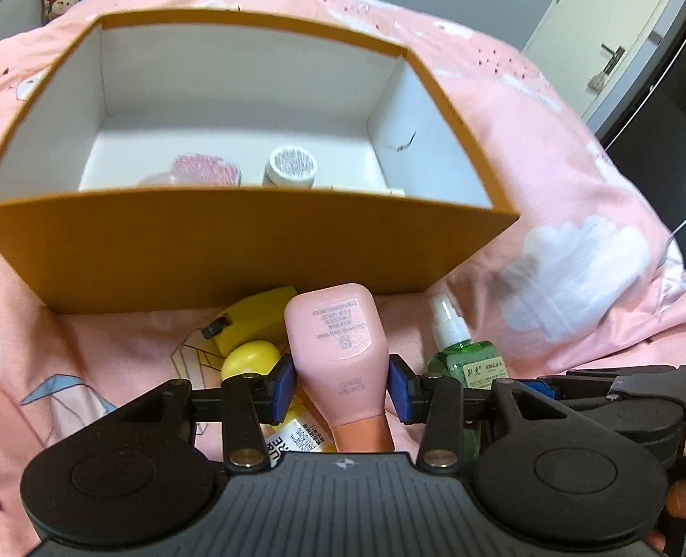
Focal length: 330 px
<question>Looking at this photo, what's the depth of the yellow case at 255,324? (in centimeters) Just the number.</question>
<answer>17.8</answer>
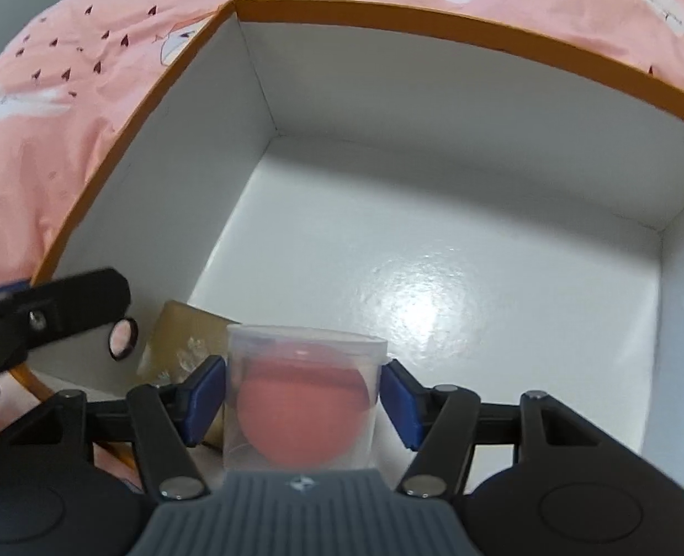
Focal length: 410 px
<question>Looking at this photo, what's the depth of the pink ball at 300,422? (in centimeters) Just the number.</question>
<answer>11.8</answer>
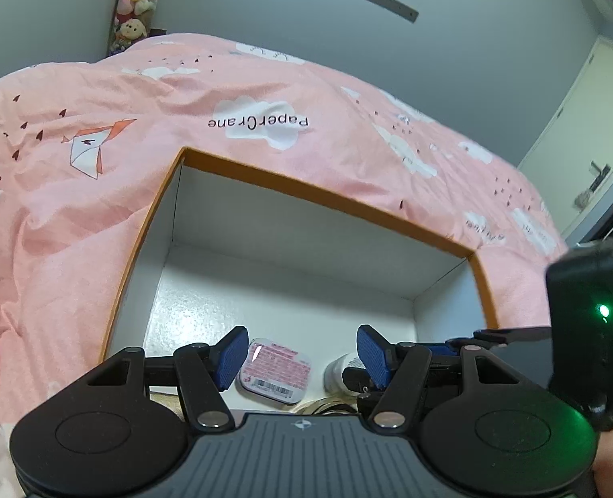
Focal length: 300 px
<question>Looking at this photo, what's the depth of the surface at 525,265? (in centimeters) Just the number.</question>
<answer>35.6</answer>
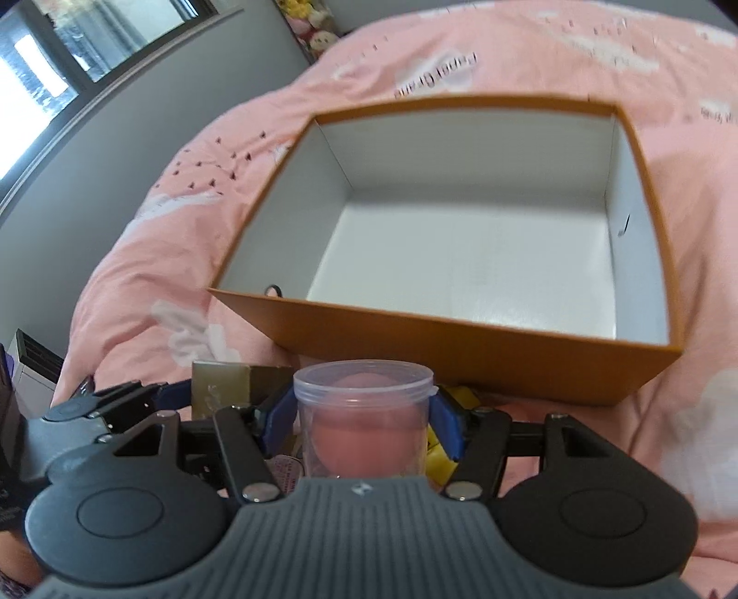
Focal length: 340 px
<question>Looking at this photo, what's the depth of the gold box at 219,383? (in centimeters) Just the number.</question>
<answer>18.8</answer>
